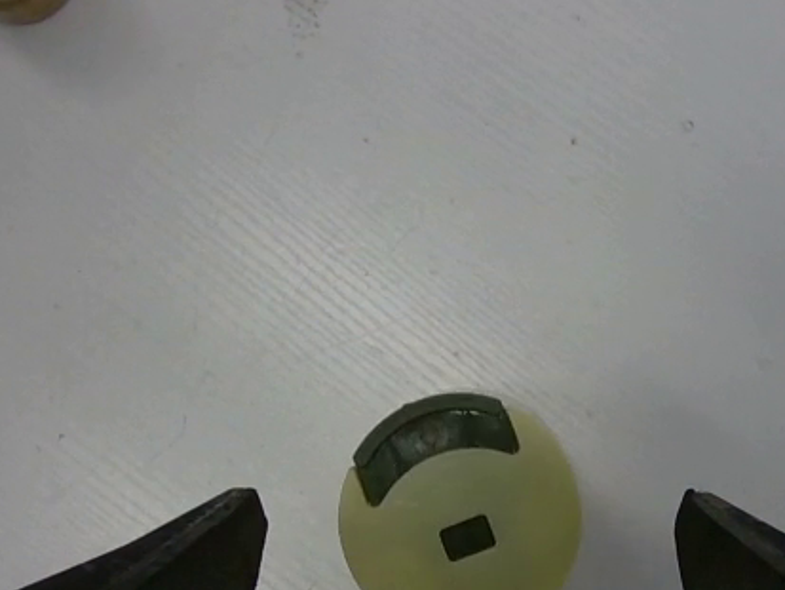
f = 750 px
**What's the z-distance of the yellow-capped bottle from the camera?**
13.9 centimeters

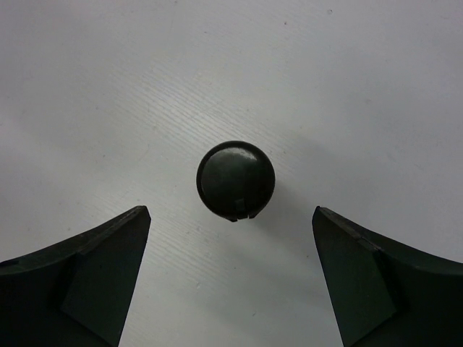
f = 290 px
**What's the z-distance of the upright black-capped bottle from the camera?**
14.2 centimeters

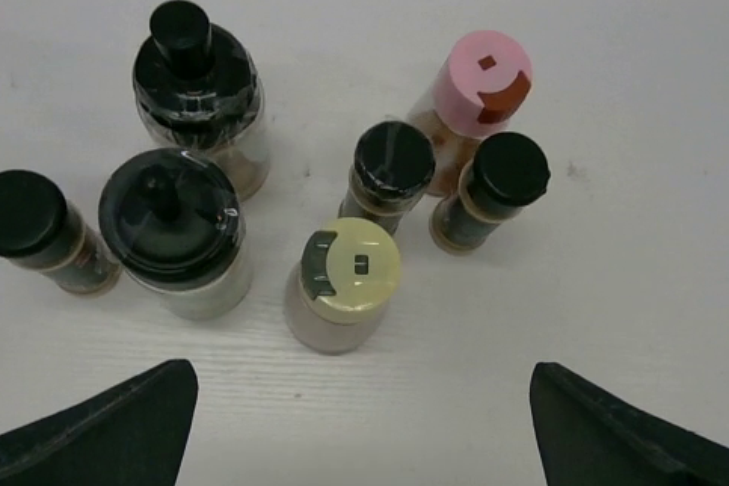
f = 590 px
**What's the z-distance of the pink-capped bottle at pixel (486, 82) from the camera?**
30.4 centimeters

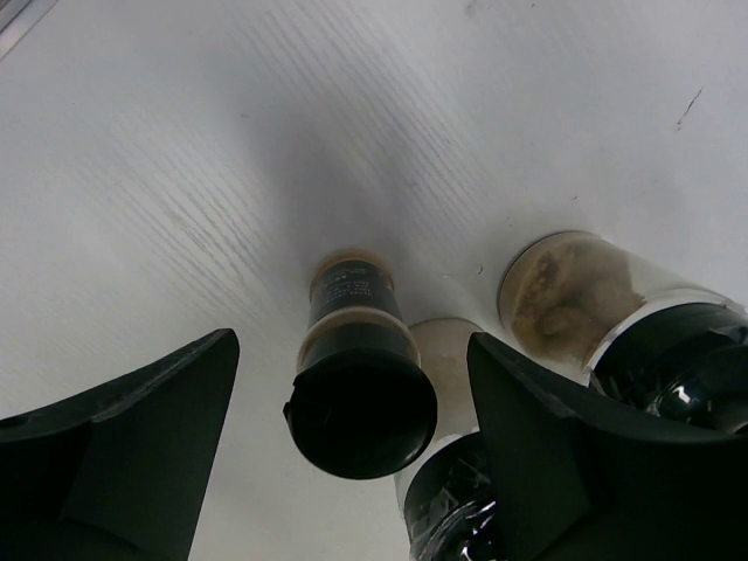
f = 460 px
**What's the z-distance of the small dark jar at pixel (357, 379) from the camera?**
11.9 centimeters

